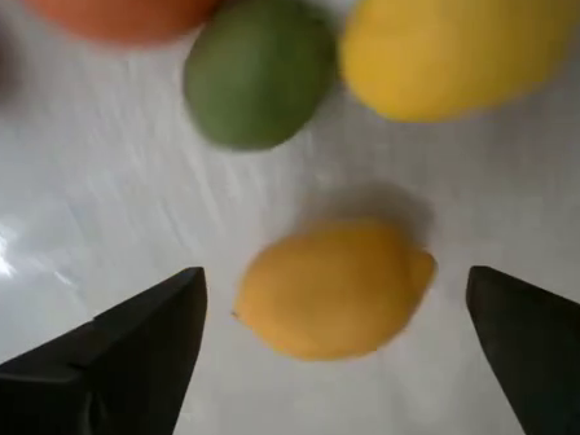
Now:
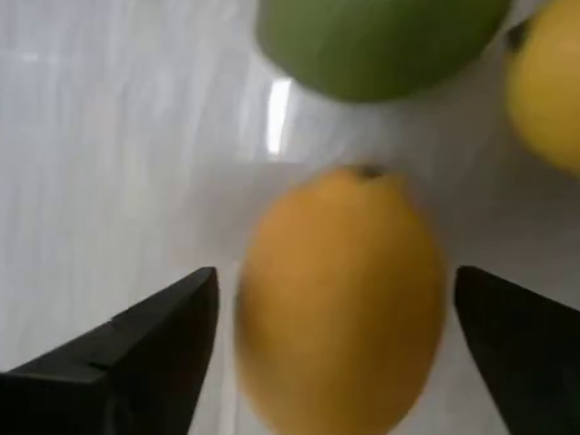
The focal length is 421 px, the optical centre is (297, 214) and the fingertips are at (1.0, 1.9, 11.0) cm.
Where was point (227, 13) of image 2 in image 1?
[186, 129]
